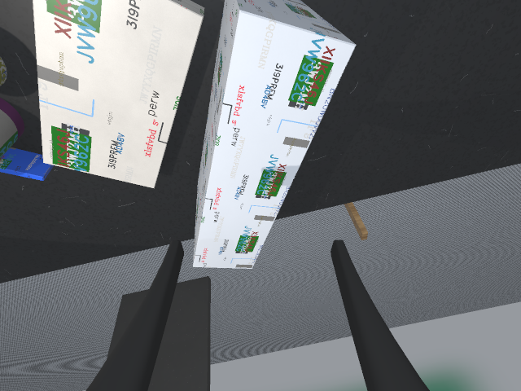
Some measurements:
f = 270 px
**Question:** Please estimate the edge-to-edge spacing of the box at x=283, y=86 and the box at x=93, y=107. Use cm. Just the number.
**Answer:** 1.7

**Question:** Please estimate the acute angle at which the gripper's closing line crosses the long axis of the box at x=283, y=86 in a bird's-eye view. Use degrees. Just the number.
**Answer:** 75

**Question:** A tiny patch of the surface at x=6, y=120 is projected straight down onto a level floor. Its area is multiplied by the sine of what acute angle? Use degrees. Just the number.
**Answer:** 0

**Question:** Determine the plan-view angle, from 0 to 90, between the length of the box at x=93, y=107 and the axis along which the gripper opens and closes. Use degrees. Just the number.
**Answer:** 64

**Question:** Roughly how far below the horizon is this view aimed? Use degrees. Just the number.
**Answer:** 45

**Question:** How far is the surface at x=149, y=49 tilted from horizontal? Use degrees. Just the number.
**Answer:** 0

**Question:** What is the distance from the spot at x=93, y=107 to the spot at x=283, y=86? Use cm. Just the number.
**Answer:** 20.7

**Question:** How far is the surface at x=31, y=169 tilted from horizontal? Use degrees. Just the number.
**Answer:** 89

